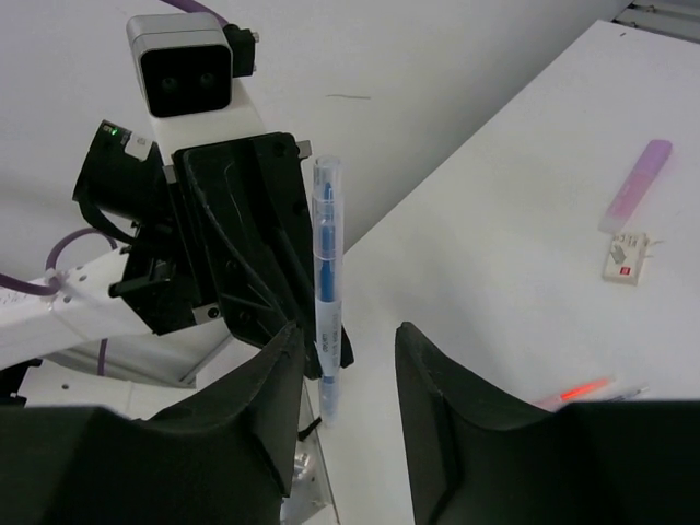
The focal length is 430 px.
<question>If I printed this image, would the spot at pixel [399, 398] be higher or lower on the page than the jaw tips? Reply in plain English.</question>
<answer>The spot at pixel [399, 398] is lower in the image.</answer>
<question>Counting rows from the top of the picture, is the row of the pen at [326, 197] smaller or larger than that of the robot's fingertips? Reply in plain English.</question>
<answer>The row number is smaller for the pen at [326, 197].</answer>
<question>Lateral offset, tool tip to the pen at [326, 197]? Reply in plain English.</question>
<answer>Just about 0.6 cm left.</answer>
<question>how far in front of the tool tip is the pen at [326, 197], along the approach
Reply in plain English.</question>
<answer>Approx. 1.4 cm.</answer>
